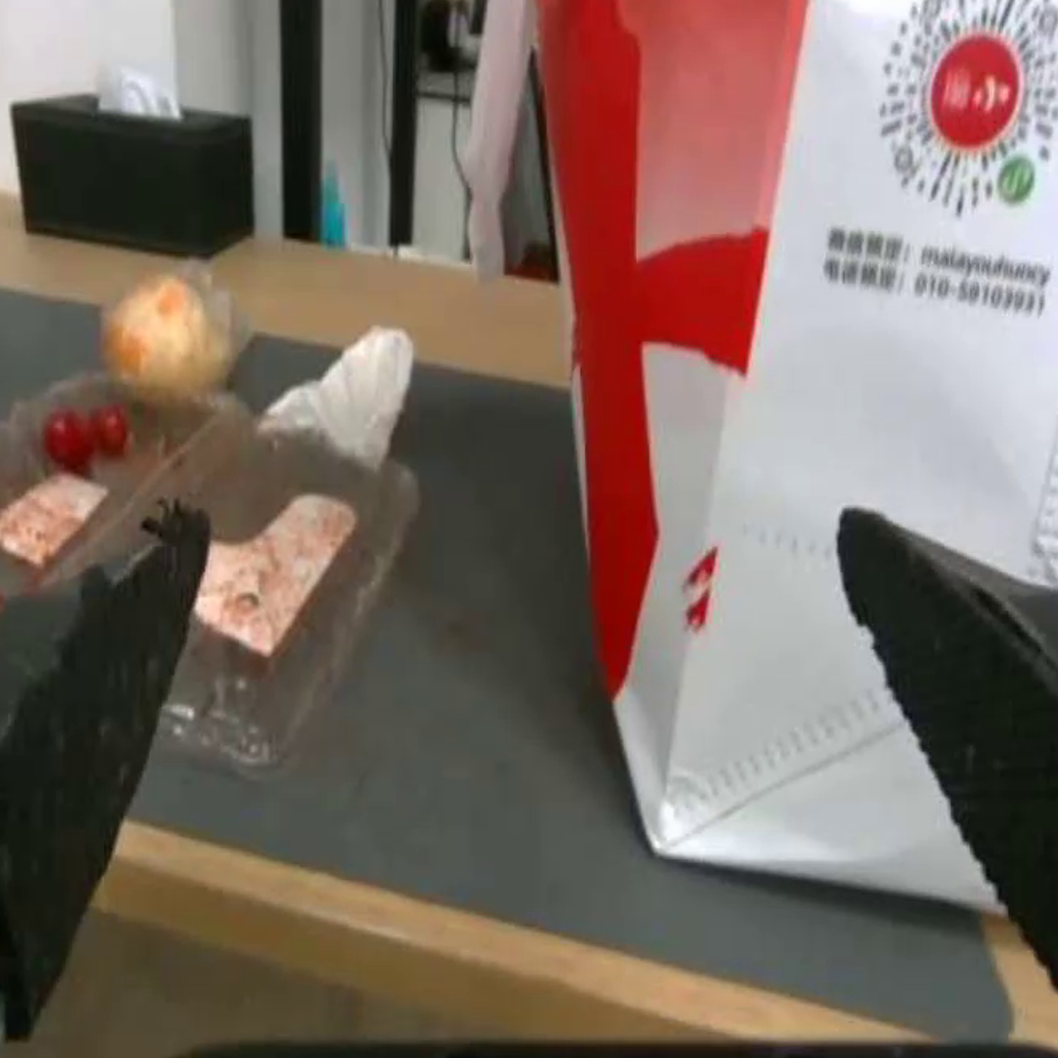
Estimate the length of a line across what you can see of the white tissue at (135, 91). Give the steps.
Actual span ≈ 8.0 cm
Edge pixels: (97, 87), (174, 96)
Apparent span = √((174 - 97)² + (96 - 87)²) = 78 px
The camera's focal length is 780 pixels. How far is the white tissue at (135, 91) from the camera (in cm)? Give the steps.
Distance = focal length × actual span / apparent span = 780 × 8.0 / 78 = 80.0 cm
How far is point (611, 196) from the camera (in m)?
0.268
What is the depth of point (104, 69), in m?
0.812
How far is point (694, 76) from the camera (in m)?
0.231
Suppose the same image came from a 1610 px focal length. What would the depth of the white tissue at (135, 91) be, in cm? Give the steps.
Distance = focal length × actual span / apparent span = 1610 × 8.0 / 78 = 165.1 cm
